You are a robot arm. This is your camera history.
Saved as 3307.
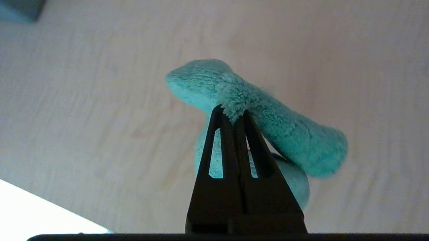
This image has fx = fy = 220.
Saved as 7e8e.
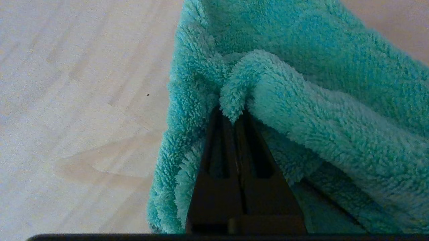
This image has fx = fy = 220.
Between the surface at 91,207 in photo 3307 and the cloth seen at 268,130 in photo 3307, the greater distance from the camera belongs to the surface at 91,207 in photo 3307.
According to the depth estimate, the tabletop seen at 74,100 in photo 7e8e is 0.127 metres from the camera.
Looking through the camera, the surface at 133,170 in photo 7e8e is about 0.121 metres away.
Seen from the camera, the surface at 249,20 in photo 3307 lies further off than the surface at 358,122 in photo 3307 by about 0.059 metres.
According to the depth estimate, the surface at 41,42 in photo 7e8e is 0.132 metres from the camera.
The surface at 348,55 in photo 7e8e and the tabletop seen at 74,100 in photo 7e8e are 0.158 metres apart.
